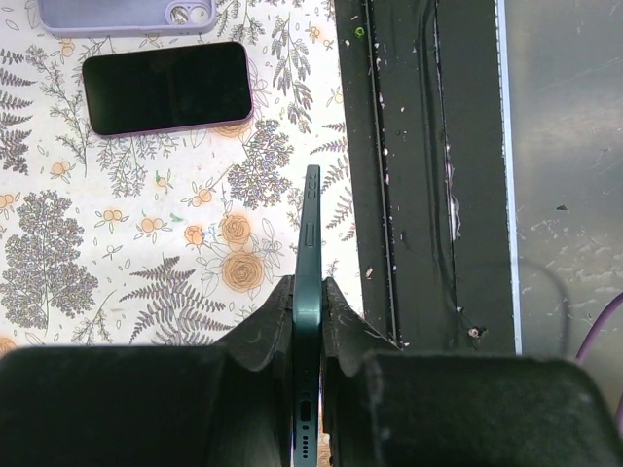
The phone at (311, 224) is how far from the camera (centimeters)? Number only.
14.1
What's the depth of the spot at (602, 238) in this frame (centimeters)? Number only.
38.8
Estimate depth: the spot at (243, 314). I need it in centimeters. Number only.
37.0
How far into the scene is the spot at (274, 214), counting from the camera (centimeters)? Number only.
36.4
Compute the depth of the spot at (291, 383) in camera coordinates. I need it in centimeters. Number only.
10.3
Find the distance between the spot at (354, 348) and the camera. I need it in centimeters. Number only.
7.9
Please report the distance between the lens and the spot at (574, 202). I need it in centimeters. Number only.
38.3
